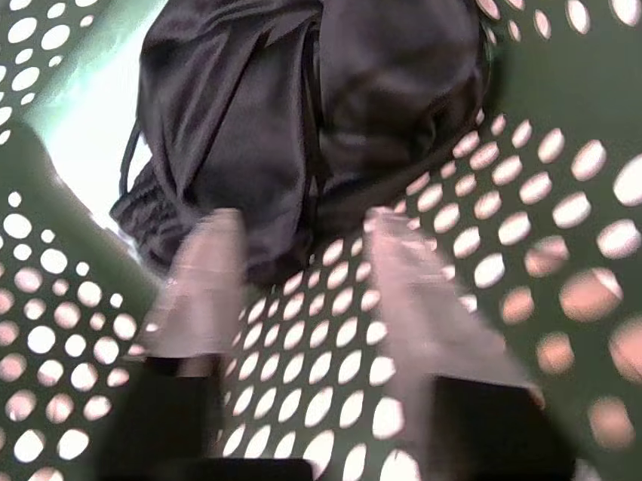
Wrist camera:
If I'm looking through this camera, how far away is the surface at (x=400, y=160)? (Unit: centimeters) 32.6 centimetres
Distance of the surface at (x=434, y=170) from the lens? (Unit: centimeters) 31.8 centimetres
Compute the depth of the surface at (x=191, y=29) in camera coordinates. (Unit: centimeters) 32.2 centimetres
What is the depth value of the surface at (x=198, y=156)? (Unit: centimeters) 32.2 centimetres
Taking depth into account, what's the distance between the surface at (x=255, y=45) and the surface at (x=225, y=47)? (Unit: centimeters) 2.0 centimetres
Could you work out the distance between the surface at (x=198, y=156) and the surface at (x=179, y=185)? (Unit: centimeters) 2.5 centimetres
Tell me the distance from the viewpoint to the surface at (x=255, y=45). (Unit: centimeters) 31.4 centimetres
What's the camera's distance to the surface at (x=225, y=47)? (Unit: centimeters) 31.6 centimetres
